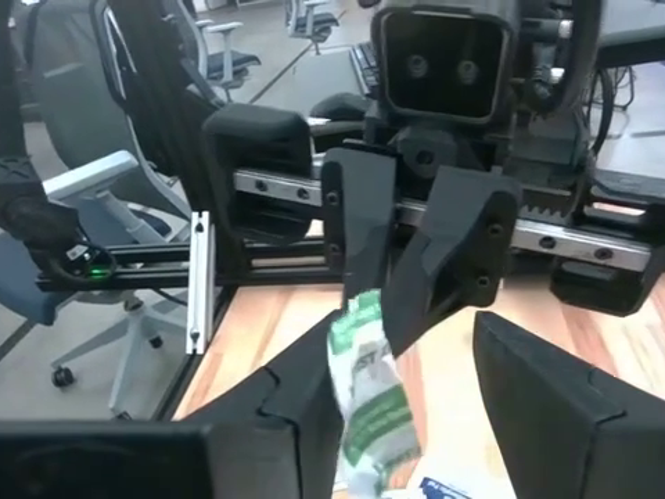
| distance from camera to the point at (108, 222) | 1.184 metres |
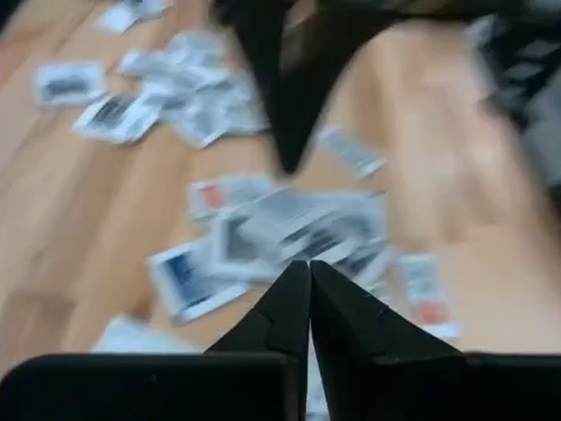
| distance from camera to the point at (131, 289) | 0.229 metres |
